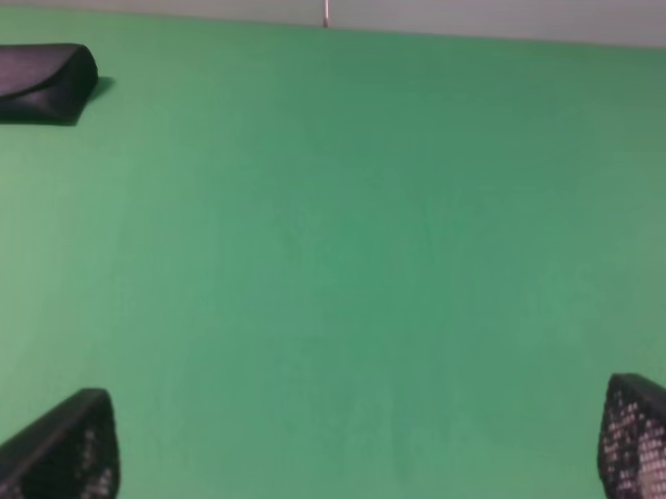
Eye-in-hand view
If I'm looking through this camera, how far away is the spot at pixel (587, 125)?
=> Somewhere near 0.572 metres.
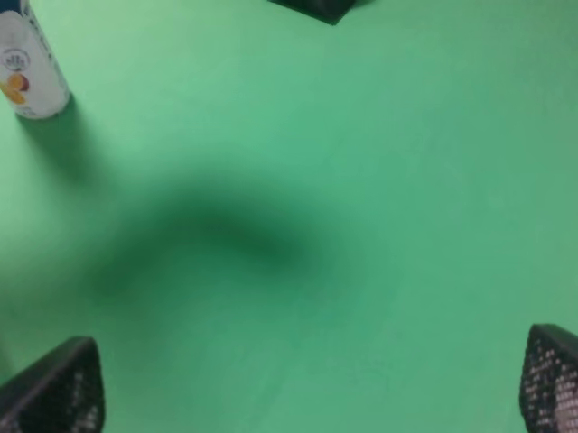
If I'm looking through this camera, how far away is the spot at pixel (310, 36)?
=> Somewhere near 0.544 metres.
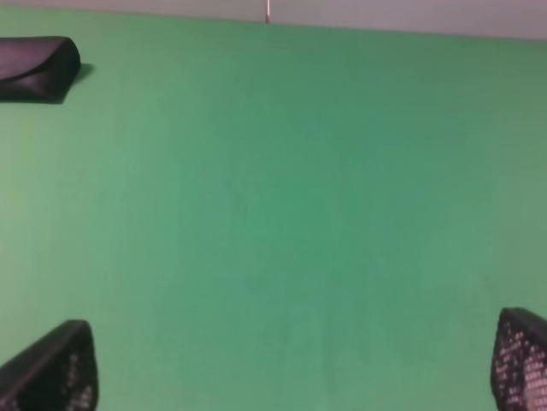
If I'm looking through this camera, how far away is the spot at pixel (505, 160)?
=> Somewhere near 0.515 metres.
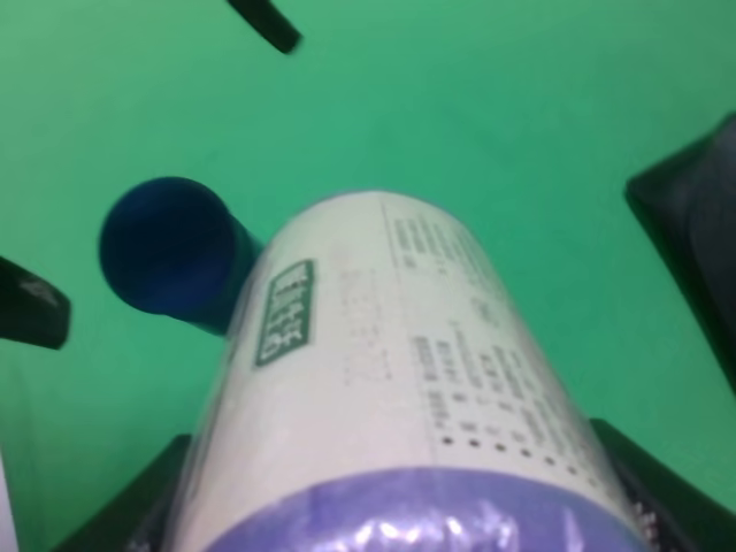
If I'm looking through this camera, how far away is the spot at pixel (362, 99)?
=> Somewhere near 0.397 metres.
